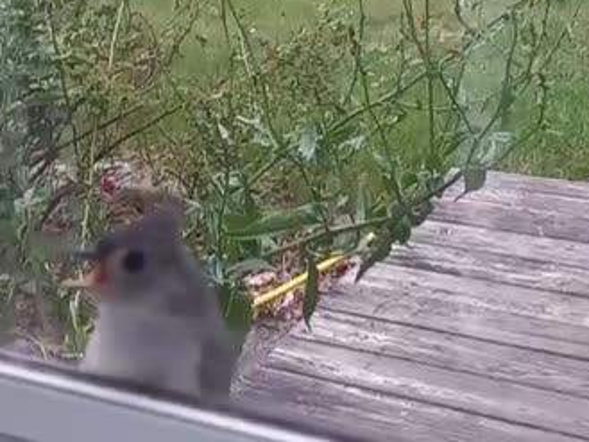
What gripper opening do I need for the tufted titmouse? Measure in m. Just the number. 0.069
